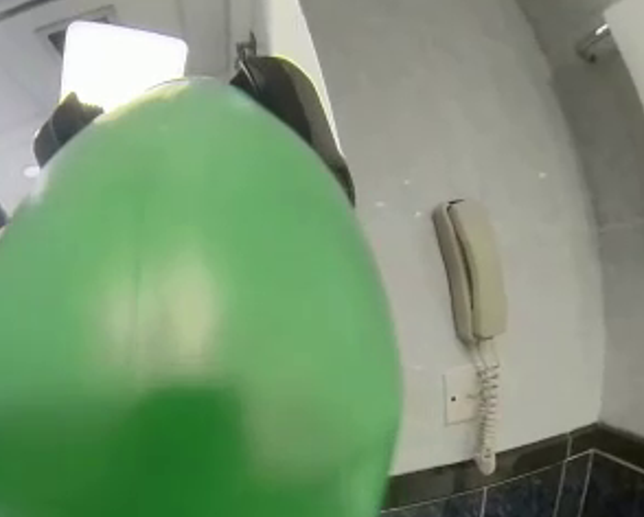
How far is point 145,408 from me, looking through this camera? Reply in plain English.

The depth of point 145,408 is 3.5 cm.

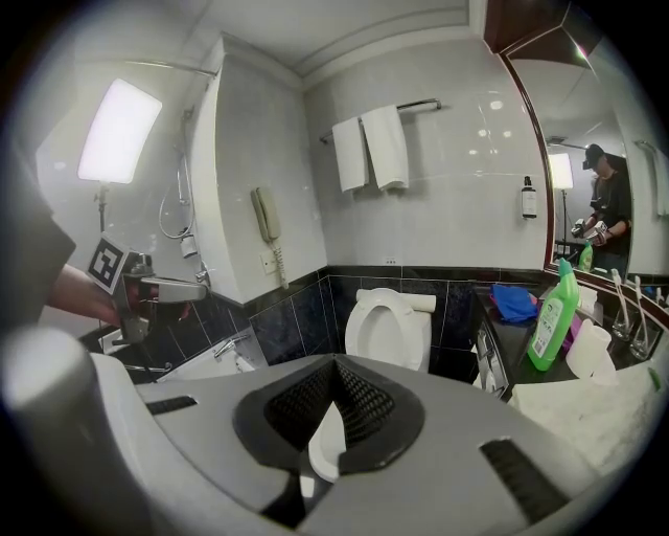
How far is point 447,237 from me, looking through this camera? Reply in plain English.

The depth of point 447,237 is 61.7 cm.

